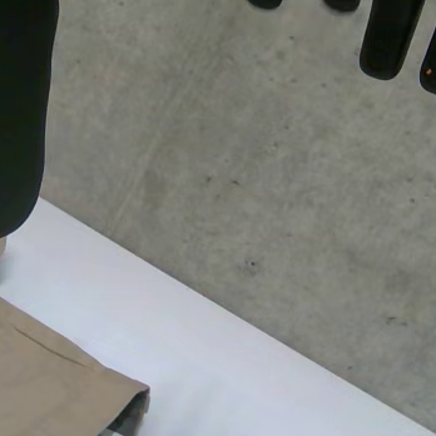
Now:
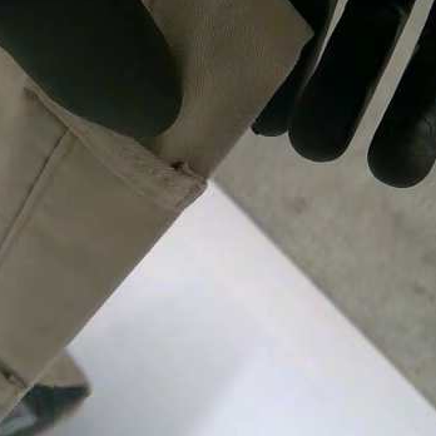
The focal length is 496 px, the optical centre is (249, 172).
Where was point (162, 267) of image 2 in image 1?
[133, 365]
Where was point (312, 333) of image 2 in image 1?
[304, 395]
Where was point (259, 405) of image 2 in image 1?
out of view
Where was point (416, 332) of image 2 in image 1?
[400, 363]
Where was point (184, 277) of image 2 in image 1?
[159, 370]
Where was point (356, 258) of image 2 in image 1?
[322, 306]
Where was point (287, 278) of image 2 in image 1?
[260, 346]
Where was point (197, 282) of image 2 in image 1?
[174, 372]
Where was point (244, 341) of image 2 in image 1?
[242, 421]
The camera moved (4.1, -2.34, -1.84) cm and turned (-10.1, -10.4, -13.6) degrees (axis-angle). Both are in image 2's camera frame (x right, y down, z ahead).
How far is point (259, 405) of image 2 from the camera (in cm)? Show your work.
Same point in image 1: out of view, so can't triangulate
Estimated depth ≈ 47.4 cm
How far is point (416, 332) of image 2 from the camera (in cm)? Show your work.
Same point in image 1: (400, 363)
Lens distortion: small
Without the rotation = (400, 363) rotated by (10.1, 10.4, 13.6) degrees = (451, 318)
Shift in x = 451 − 416 = 35 px
Pixels from centre = 451 − 249 = 202 px
Depth = (focal length × move right − pixels from centre × move ahead) ÷ shift = (496 × 4.1 − 202 × (-1.84)) ÷ 35 = (2033.6 − (-371.68)) ÷ 35 = 2405.28 ÷ 35 = 68.7 cm
